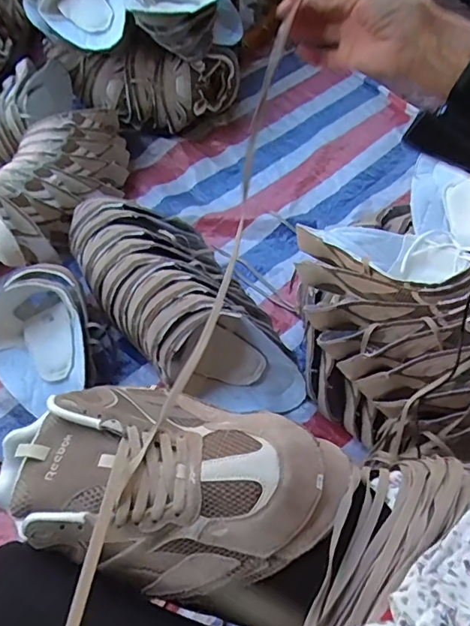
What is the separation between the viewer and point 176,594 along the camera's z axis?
39.1 centimetres

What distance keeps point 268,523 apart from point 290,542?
25 mm

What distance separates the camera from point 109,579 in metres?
0.387

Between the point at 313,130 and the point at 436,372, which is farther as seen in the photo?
the point at 313,130

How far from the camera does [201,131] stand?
53.03 inches

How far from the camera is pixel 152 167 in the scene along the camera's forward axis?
130.2 centimetres

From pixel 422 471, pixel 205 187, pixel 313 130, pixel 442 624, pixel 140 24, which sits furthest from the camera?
pixel 313 130

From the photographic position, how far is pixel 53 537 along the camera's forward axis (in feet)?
1.217

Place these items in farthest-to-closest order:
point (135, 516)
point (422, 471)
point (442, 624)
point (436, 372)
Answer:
point (436, 372)
point (422, 471)
point (135, 516)
point (442, 624)

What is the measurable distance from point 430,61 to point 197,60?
95.0cm

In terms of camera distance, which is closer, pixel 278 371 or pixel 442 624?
pixel 442 624

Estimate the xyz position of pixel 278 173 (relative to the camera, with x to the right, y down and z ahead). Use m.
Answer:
(0.113, -0.361, 1.281)

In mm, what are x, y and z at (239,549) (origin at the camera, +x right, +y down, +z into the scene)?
(4, 171, 368)

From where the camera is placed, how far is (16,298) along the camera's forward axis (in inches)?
38.38

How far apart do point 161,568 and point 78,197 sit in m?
0.873

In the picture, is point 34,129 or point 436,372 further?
point 34,129

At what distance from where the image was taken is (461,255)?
0.710 m

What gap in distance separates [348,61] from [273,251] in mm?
671

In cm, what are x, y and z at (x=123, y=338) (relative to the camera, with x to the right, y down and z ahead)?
(-21.0, 4.7, 96.7)

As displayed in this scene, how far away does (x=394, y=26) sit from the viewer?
0.391 metres

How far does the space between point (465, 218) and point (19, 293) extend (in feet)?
2.690

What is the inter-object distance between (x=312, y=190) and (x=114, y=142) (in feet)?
1.580

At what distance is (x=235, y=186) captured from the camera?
1.235m
